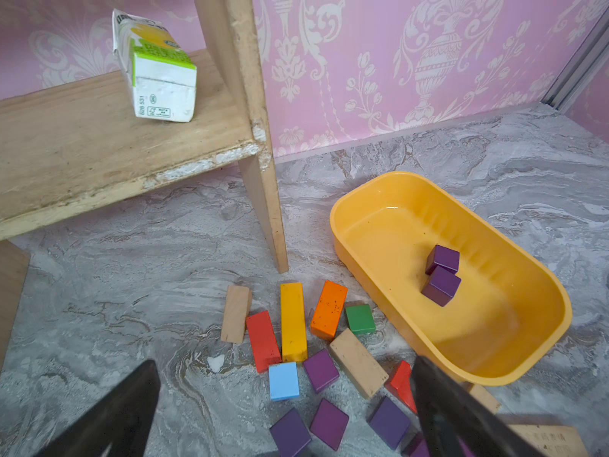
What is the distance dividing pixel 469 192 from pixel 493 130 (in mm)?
186

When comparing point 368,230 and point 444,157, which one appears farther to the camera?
point 444,157

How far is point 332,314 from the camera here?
1.009 ft

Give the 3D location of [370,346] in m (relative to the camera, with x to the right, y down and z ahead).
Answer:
(0.078, 0.132, 0.316)

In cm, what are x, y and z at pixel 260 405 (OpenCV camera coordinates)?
(-4.9, 18.2, 28.3)

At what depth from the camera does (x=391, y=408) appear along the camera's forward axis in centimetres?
27.0

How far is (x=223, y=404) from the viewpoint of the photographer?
283 millimetres

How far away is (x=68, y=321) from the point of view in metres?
0.335

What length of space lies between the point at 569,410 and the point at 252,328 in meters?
0.335

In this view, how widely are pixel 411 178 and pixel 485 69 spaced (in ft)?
1.068

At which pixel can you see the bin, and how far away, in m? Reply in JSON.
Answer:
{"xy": [508, 356], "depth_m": 0.277}

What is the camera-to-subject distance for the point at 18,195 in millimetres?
171

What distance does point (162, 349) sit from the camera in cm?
31.4

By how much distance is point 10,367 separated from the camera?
302 millimetres

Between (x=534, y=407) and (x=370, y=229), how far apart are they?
24.8 cm

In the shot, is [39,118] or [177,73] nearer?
[177,73]

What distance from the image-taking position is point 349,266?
35.4cm

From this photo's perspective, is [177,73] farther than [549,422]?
No
